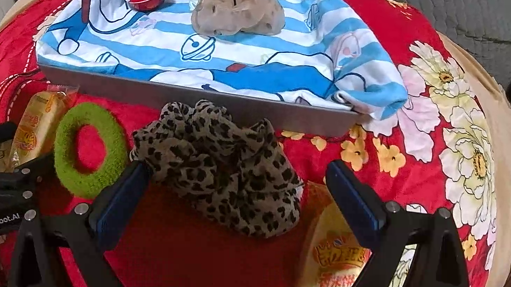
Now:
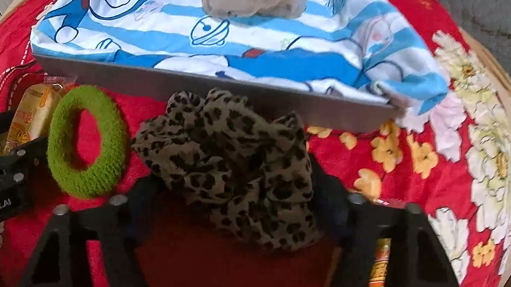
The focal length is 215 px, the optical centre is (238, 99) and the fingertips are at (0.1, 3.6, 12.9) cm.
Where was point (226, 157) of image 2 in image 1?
[212, 155]
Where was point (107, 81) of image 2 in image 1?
[108, 91]
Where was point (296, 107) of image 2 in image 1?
[270, 114]
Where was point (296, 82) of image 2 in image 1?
[269, 93]
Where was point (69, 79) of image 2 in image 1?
[72, 88]
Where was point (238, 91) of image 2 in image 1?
[220, 101]
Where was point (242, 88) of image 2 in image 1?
[224, 99]
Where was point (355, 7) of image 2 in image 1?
[330, 23]
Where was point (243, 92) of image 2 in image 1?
[224, 102]
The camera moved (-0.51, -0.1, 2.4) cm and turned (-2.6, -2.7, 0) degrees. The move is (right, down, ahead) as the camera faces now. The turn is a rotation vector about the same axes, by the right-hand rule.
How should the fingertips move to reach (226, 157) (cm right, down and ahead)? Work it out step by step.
In image 1: (212, 155)
Lens distortion: small
Corrected for the turn = (212, 155) rotated by (2.6, 2.7, 0) degrees = (222, 144)
Parallax in y = 144 - 157 = -13 px
Pixels from centre = 144 - 99 = 45 px
Depth = (focal length * move down - pixels from centre * move ahead) / parallax = (215 * (-0.1) - 45 * 2.4) / (-13) = (-21.5 - 108) / (-13) = -129.5 / (-13) = 10.0 cm
Right of the camera = (x - centre x) * depth / focal length = (226 - 238) * 10.0 / 215 = -0.6 cm
Down from the camera = (y - centre y) * depth / focal length = (157 - 99) * 10.0 / 215 = 2.7 cm
From the fingertips = (right, down, depth) - fingertips = (-0.6, 2.7, 10.0) - (0.1, 3.6, 12.9) = (-0.7, -0.9, -2.9) cm
Is that point where the fingertips would close? maybe
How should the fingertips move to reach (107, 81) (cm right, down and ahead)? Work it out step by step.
In image 1: (108, 91)
Lens distortion: too large to triangulate
Estimated depth: about 13.3 cm
Right of the camera: about -9.4 cm
Down from the camera: about -1.3 cm
From the fingertips = (right, down, depth) - fingertips = (-9.4, -1.3, 13.3) - (0.1, 3.6, 12.9) = (-9.5, -4.9, 0.4) cm
Is that point where the fingertips would close? no
